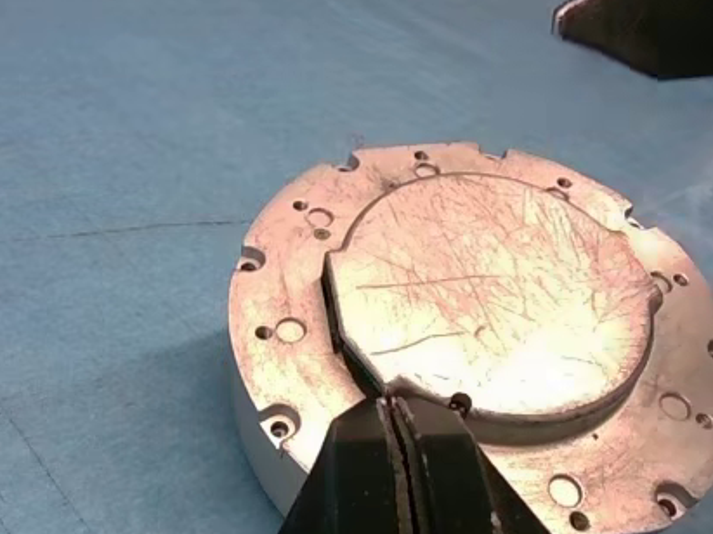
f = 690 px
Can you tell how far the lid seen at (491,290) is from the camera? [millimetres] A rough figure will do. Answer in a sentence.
It's 125 millimeters away.
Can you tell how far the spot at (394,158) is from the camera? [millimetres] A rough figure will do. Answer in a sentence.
It's 153 millimeters away.
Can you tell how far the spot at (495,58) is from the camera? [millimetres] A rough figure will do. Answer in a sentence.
It's 410 millimeters away.
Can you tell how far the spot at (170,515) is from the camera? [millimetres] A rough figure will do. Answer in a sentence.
It's 117 millimeters away.
